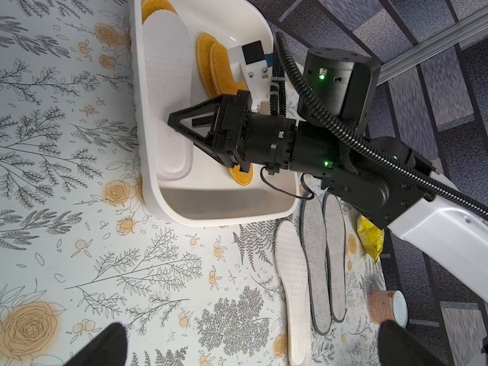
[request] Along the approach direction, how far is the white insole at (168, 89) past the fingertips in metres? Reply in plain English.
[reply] 0.299 meters more.
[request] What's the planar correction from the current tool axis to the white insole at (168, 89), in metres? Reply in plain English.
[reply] Shift 0.106 meters left and 0.040 meters up.
